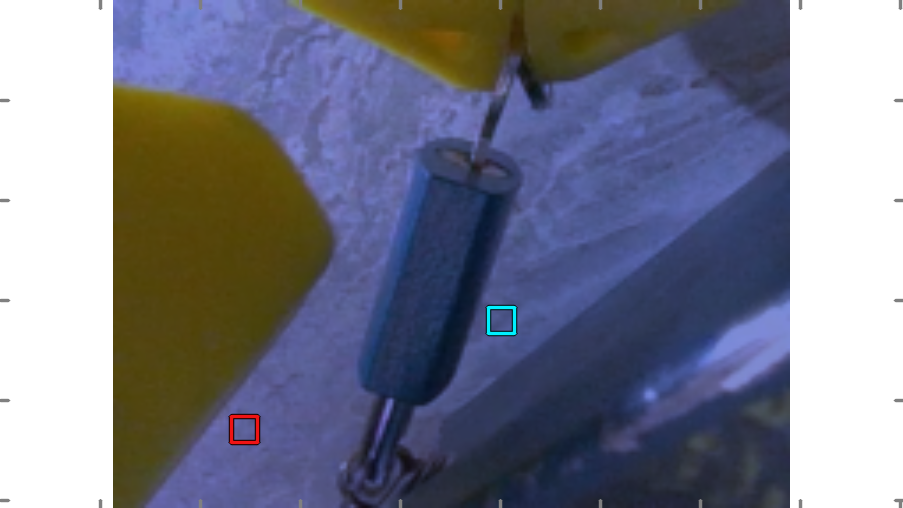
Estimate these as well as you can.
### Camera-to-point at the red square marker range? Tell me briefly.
I'd say 7.8 in.

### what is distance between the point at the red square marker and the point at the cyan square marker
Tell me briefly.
Approximately 3.4 in.

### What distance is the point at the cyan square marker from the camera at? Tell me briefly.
Somewhere near 5.5 in.

